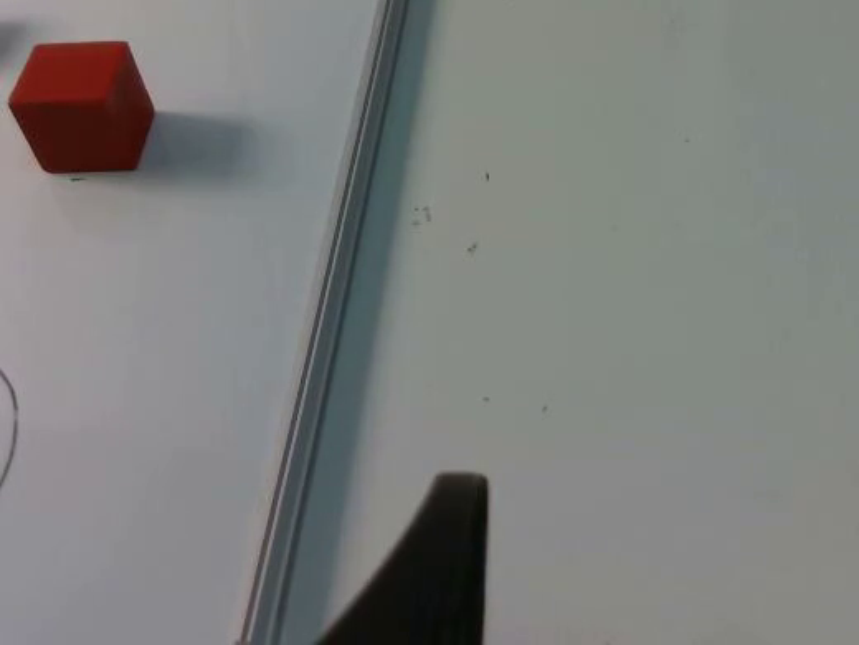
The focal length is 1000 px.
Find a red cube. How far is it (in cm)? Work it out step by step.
Position in the image: (83, 108)
Edges: (78, 44), (83, 171)
Size in the image = √((83 - 78)² + (171 - 44)²) = 127 px
Real size ≈ 6.6 cm
Distance from the camera = focal length · real size / size in the image = 1000 · 6.6 / 127 = 52.0 cm
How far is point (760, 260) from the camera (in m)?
0.493
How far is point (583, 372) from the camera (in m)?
0.453
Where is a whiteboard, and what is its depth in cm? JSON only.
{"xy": [162, 285], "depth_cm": 48.9}
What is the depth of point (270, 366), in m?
0.455
